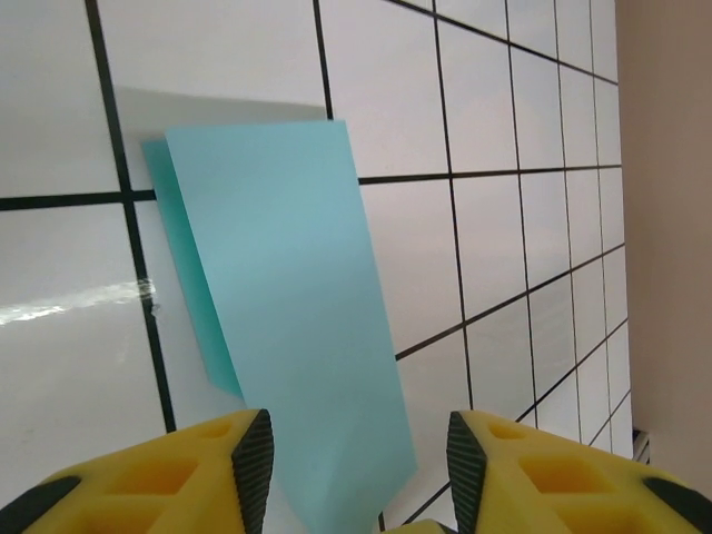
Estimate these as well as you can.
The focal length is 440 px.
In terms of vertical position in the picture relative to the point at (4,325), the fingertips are further down.
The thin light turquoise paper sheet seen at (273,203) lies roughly 11.4 cm from the fingertips.
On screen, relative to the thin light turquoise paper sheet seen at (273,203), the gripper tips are lower.
